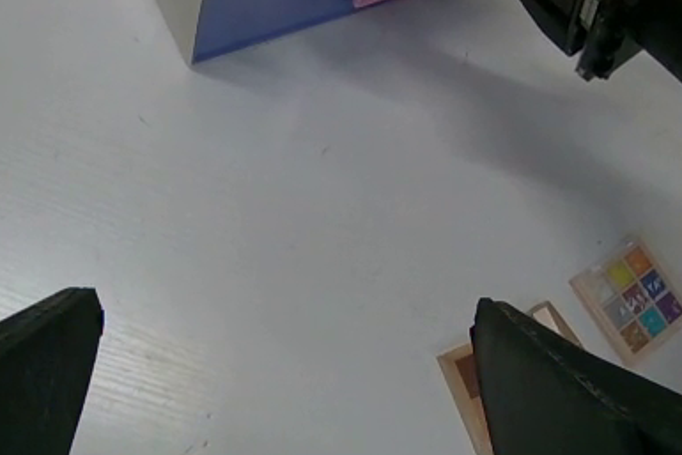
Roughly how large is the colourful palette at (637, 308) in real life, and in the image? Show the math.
Real size ~ 6.3 cm
Edge pixels: (605, 263), (658, 338)
Size in the image = sqrt((658 - 605)**2 + (338 - 263)**2) = 92 px
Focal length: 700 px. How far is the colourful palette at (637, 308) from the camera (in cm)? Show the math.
Distance = focal length * real size / size in the image = 700 * 6.3 / 92 = 47.9 cm
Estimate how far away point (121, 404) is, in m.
0.382
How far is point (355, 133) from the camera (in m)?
0.463
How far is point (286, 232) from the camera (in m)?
0.433
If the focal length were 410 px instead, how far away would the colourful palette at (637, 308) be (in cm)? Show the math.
Distance = focal length * real size / size in the image = 410 * 6.3 / 92 = 28.1 cm
